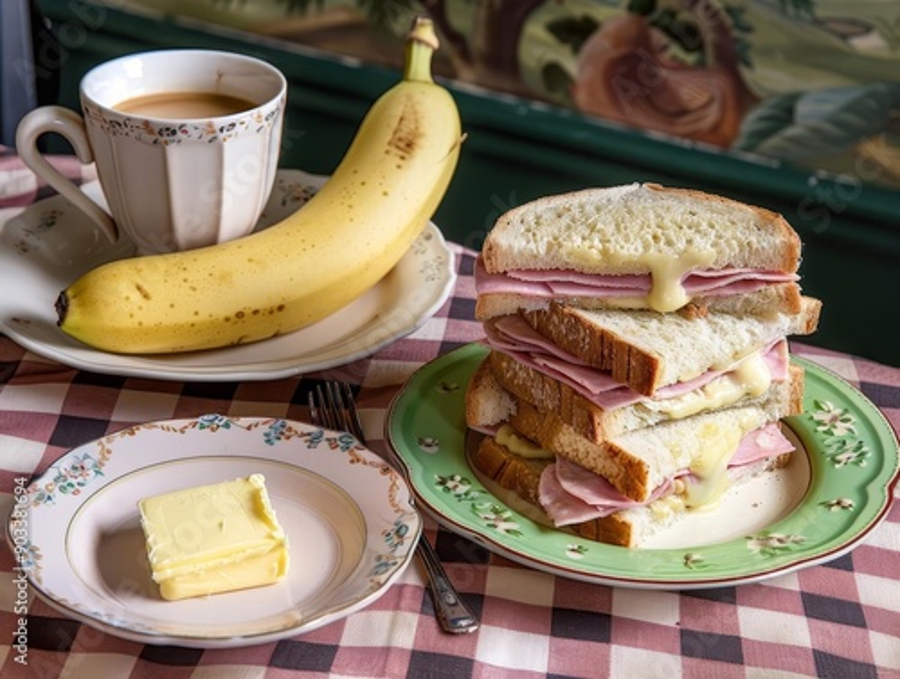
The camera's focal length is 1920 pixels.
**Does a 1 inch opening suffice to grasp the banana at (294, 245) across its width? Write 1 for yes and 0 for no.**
0

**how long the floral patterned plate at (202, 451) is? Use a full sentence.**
The true length of the floral patterned plate at (202, 451), not its pixel size, is 5.7 inches.

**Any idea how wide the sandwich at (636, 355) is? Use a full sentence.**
The real-world width of the sandwich at (636, 355) is close to 5.7 inches.

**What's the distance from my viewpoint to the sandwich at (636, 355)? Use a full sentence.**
The estimated depth of the sandwich at (636, 355) from the camera is 28.4 inches.

